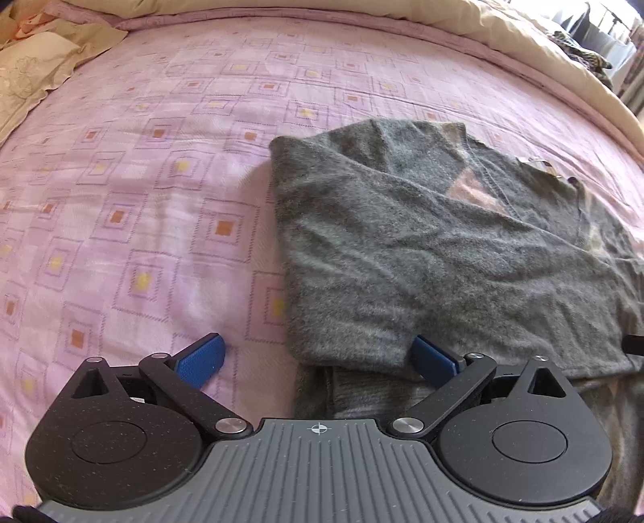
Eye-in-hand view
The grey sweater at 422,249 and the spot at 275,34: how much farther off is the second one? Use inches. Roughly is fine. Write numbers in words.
Six inches.
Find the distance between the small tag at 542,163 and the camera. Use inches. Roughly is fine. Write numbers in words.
Ten inches.
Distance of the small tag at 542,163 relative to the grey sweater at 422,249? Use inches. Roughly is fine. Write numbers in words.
Nine inches.
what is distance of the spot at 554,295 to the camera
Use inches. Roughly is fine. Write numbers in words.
Six inches.
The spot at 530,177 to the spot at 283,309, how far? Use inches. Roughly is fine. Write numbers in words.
Ten inches.
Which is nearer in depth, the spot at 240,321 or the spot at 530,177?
The spot at 240,321.
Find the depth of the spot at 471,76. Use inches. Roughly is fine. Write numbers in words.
Thirteen inches.
